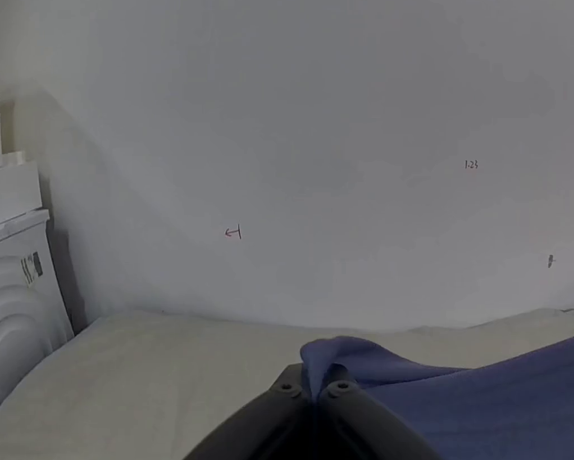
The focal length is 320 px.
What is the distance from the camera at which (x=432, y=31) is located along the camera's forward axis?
66.7cm

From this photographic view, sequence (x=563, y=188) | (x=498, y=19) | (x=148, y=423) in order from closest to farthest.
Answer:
(x=148, y=423)
(x=498, y=19)
(x=563, y=188)

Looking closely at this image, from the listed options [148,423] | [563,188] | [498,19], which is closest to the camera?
[148,423]

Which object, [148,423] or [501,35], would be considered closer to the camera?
[148,423]

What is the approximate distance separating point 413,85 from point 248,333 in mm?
795

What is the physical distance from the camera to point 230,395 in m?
0.61

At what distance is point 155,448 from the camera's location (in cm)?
45.7

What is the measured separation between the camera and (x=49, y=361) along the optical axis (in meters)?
0.64

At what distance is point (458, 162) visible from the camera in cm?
75.5

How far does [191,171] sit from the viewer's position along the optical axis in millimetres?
848

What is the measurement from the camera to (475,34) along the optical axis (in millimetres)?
650

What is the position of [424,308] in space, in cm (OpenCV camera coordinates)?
(40.6, 23.5, 87.0)

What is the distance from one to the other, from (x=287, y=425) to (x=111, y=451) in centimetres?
59.1

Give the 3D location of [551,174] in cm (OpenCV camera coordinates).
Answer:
(78.2, -16.5, 72.0)

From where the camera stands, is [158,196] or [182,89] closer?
[182,89]

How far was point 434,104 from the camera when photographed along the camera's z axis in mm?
723

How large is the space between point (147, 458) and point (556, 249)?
120.6 cm

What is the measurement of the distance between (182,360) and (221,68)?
0.74 metres

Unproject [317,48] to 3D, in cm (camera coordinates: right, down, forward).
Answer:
(6.9, -45.7, 72.1)

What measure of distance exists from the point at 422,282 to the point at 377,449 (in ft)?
2.88

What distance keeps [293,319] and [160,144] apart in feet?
2.07

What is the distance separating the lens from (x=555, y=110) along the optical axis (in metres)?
0.67

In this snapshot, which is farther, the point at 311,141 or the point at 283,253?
the point at 283,253
